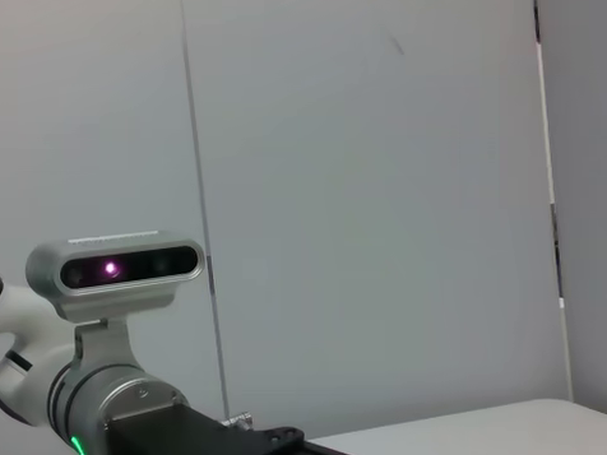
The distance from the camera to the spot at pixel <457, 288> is 899 mm.
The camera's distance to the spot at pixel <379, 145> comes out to 869 mm.
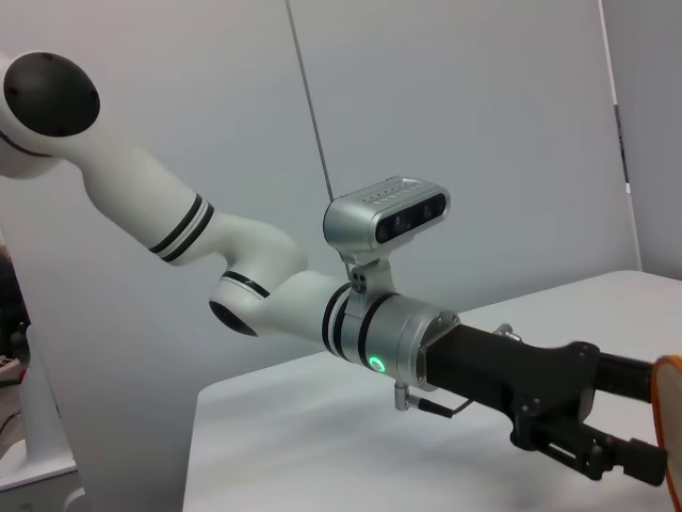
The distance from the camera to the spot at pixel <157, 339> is 849 mm.
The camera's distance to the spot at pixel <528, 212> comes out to 897 mm.
